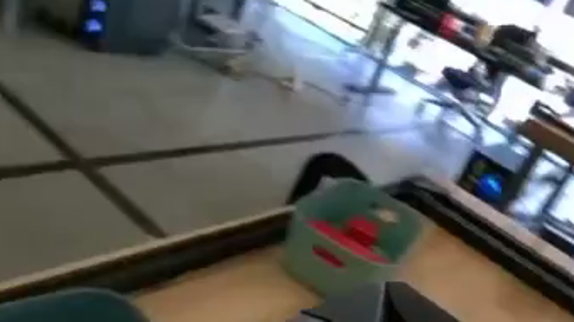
Prompt: Distance of the spot at column 436, row 93 from the lens? Give it in m. A rough figure will do.
Response: About 4.8 metres.

Prompt: Checking: how far is the spot at column 135, row 319 from the spot at column 269, row 196? Give it in m. A rough figure will do.
Response: About 2.2 metres.

Prompt: What's the front-to-back distance from the spot at column 108, row 145 to the spot at column 149, row 53, relative to the camera? Give it in m. A rough figure will do.
Response: About 1.2 metres.

Prompt: I want to know how far the spot at column 135, row 319 is from the camera. Give it in m. A rough figure will do.
Response: About 0.3 metres.

